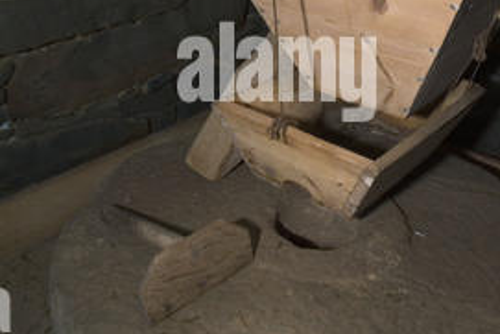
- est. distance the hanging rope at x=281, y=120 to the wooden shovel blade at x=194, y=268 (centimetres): 23.9
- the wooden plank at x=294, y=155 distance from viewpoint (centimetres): 110.7
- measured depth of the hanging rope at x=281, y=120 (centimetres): 110.1
